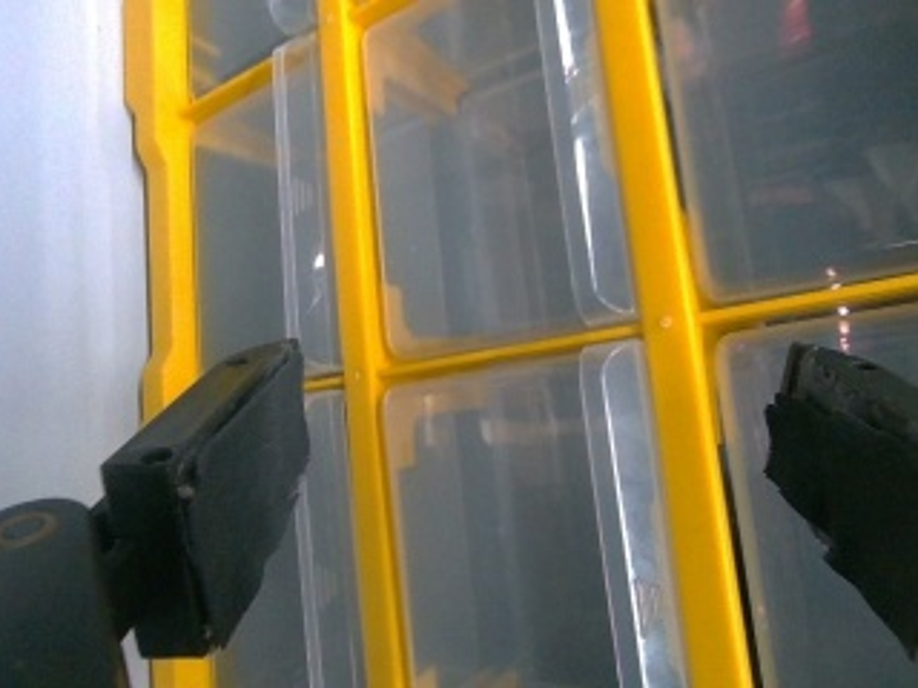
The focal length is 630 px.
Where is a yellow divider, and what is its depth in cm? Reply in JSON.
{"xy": [664, 356], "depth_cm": 14.5}
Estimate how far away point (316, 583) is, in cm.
18.8
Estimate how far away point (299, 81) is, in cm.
21.2
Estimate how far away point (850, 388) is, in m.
0.077
